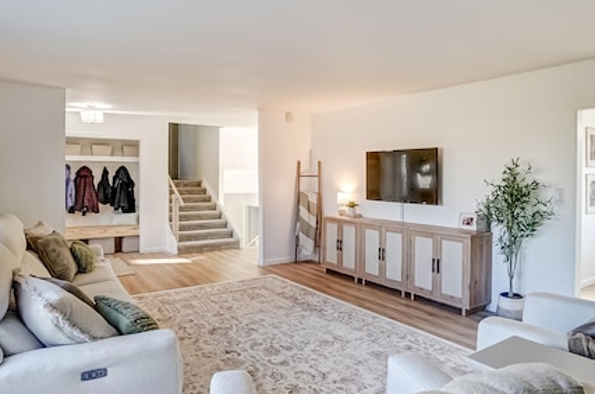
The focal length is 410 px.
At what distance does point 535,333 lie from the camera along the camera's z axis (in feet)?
6.74

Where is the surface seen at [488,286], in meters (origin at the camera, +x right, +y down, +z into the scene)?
(1.98, 0.92, 4.36)

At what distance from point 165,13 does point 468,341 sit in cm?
341

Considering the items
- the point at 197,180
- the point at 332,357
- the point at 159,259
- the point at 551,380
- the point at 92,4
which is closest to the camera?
the point at 551,380

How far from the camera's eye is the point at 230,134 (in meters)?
9.26

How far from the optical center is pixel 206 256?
275 inches

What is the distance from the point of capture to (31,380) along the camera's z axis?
170 cm

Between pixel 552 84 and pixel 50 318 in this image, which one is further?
pixel 552 84

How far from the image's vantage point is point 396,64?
368 cm

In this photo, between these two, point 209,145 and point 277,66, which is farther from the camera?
point 209,145

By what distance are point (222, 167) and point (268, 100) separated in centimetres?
387

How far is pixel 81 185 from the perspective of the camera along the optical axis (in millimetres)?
7561

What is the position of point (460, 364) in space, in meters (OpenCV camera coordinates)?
(1.20, 1.22, 3.10)

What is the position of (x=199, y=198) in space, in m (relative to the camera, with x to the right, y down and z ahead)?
(-2.08, 0.02, 8.79)

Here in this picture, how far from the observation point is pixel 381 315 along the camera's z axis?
413 cm

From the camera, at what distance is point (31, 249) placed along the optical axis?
3.53 metres

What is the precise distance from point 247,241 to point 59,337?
25.4 feet

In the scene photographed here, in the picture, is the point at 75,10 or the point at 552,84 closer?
the point at 75,10

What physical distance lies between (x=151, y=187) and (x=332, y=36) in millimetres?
5462

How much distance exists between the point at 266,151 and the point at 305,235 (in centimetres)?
149

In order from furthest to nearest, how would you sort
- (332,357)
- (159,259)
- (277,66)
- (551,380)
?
(159,259), (277,66), (332,357), (551,380)

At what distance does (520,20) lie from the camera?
2617 mm

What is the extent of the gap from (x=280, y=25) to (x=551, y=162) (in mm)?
2874
